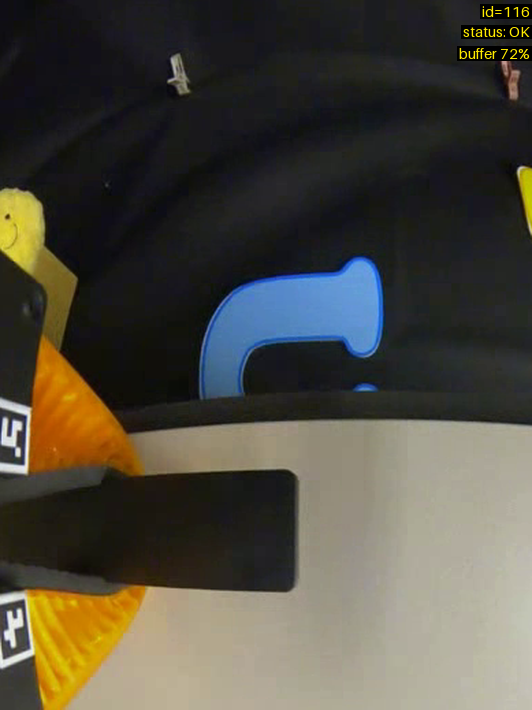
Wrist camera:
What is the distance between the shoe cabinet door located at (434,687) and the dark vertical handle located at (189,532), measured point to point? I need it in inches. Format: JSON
{"result_in": 4.1}
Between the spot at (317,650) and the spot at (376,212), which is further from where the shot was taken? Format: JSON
{"result": "spot at (376,212)"}
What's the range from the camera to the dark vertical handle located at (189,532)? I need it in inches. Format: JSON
{"result_in": 4.2}
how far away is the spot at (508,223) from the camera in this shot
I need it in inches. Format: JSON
{"result_in": 25.1}
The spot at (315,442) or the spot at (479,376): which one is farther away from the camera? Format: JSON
{"result": "spot at (479,376)"}
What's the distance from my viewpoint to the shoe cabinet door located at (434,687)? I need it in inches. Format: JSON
{"result_in": 4.1}
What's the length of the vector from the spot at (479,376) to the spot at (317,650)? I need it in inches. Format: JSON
{"result_in": 22.2}
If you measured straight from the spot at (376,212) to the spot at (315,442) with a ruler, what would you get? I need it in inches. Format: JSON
{"result_in": 25.0}
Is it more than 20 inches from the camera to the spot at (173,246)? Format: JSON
{"result": true}
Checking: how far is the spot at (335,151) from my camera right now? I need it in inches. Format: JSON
{"result_in": 28.5}
